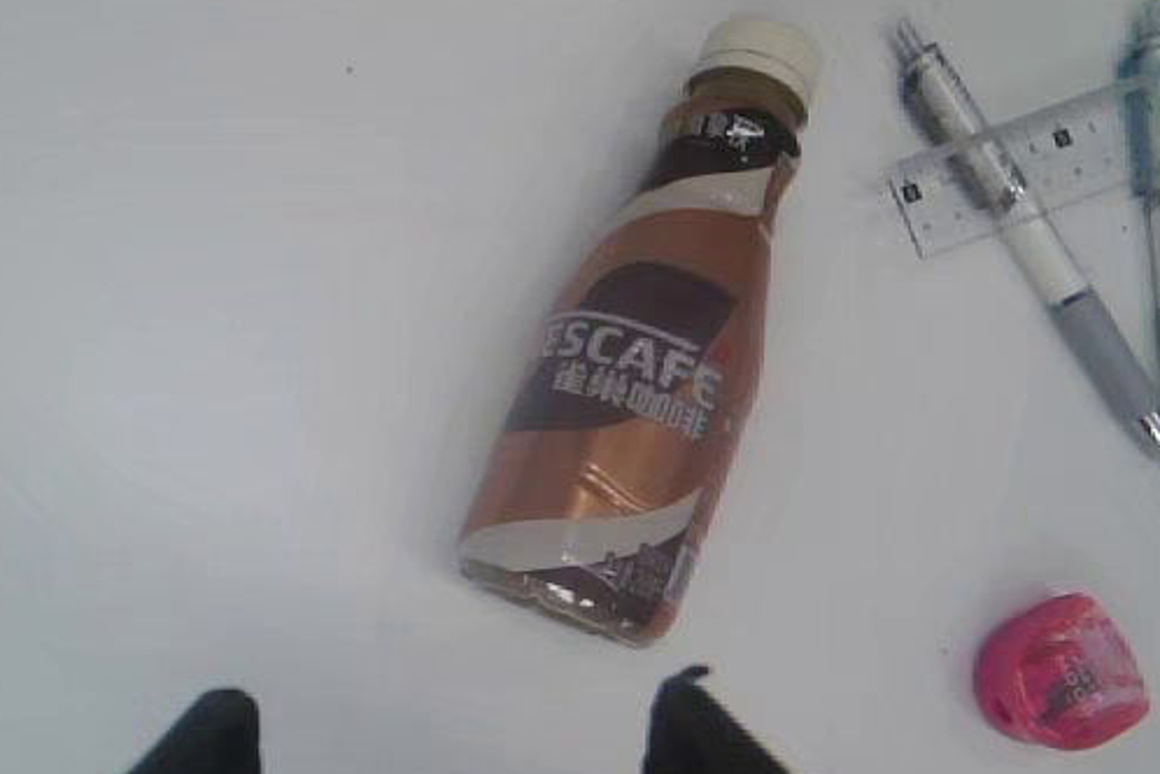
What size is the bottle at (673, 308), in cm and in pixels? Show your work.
Real size ~ 16.5 cm
Edges: (551, 616), (786, 27)
Size in pixels = sqrt((786 - 551)**2 + (616 - 27)**2) = 634 px
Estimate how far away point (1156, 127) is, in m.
0.342
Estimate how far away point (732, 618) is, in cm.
32.3
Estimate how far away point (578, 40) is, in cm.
33.6
